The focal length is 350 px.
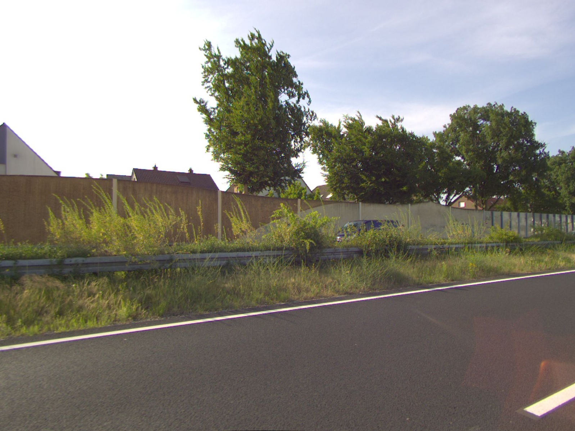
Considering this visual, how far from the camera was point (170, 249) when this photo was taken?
7736 mm

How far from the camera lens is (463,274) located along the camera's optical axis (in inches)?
408

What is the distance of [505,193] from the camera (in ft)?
181

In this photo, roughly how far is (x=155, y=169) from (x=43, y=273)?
39443 millimetres

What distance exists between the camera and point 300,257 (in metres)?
9.77

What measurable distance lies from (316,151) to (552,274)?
103 feet

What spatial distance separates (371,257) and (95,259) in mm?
7164

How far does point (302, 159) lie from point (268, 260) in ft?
79.8

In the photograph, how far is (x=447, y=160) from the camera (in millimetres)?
42523

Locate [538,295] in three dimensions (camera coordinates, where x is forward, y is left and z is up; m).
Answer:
(7.43, -5.04, -1.55)

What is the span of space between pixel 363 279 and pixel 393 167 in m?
26.7

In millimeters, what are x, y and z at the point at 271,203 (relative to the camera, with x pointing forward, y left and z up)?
(23782, 1127, 785)

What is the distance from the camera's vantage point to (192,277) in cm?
739

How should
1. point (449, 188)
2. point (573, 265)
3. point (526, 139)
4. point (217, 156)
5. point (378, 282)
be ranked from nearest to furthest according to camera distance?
point (378, 282) < point (573, 265) < point (217, 156) < point (449, 188) < point (526, 139)

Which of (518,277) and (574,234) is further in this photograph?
(574,234)

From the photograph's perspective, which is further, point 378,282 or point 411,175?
point 411,175

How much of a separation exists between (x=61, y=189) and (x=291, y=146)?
67.2ft

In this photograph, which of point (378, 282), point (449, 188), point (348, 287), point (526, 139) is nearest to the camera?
point (348, 287)

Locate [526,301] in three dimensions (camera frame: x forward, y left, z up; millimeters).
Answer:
(6960, -4515, -1562)

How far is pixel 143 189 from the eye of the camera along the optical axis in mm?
19078

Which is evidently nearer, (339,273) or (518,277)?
(339,273)

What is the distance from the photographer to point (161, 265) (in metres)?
7.61

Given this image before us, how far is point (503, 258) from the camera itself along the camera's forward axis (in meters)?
12.2
